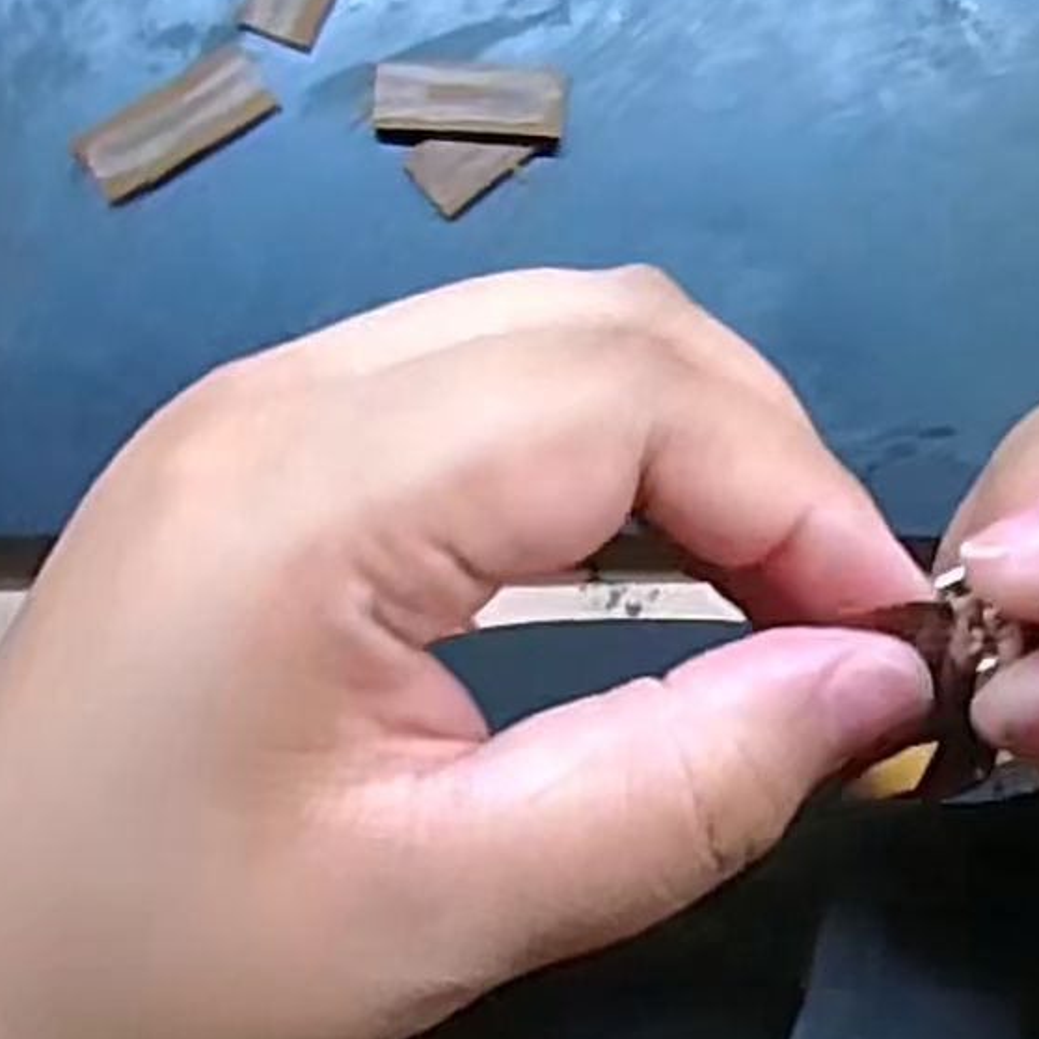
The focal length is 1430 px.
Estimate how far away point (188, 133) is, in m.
0.365
